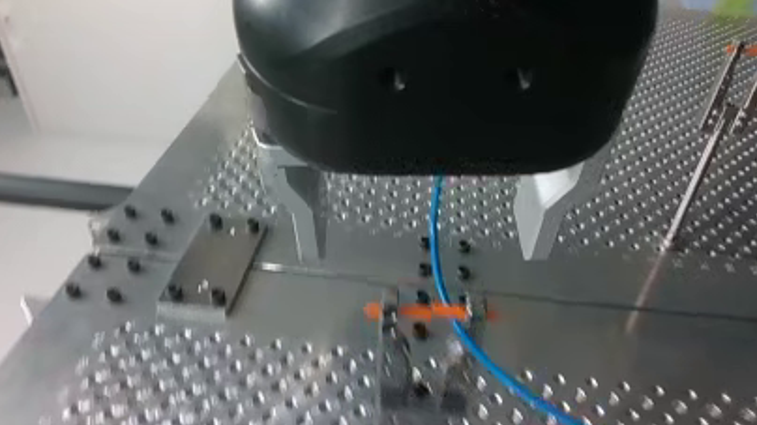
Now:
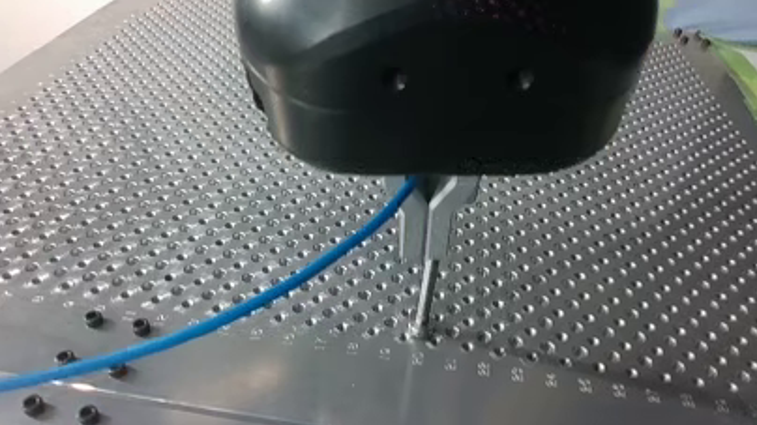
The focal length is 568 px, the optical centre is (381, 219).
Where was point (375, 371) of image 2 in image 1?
[650, 272]
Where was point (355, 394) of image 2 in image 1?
[644, 286]
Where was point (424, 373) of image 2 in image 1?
[687, 272]
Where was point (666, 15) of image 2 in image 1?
[751, 0]
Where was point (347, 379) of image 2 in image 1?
[632, 277]
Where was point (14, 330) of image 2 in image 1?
[371, 252]
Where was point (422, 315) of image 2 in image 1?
[675, 231]
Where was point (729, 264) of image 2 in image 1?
out of view
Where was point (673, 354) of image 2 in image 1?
out of view
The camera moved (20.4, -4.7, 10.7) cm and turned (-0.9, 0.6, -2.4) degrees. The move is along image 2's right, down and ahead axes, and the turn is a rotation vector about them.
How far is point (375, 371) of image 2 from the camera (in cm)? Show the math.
Match in image 1: (650, 272)
Lens distortion: small
Without the rotation = (650, 272) rotated by (0.9, -0.6, 2.4) degrees = (640, 274)
Disparity in x = 640 - 375 = 265 px
Pixels from centre = 640 - 381 = 259 px
Depth = (focal length * move right - pixels from centre * move ahead) / disparity = (568 * 20.4 - 259 * 10.7) / 265 = (11587.2 - 2771.3) / 265 = 8815.9 / 265 = 33.3 cm
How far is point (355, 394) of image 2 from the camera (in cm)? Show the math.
Match in image 1: (644, 286)
Lens distortion: small
Without the rotation = (644, 286) rotated by (0.9, -0.6, 2.4) degrees = (634, 287)
Disparity in x = 634 - 355 = 279 px
Pixels from centre = 634 - 381 = 253 px
Depth = (focal length * move right - pixels from centre * move ahead) / disparity = (568 * 20.4 - 253 * 10.7) / 279 = (11587.2 - 2707.1) / 279 = 8880.1 / 279 = 31.8 cm
